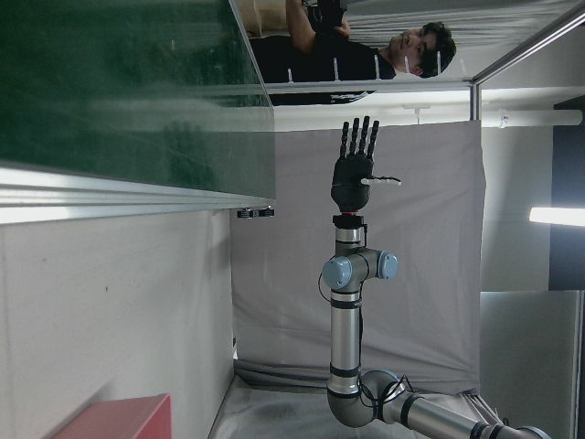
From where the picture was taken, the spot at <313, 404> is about 1.5 metres away.
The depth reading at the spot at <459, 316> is 1.6 metres.
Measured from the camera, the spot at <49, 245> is 0.5 metres away.
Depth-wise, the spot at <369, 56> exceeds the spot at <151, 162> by 1.4 metres.
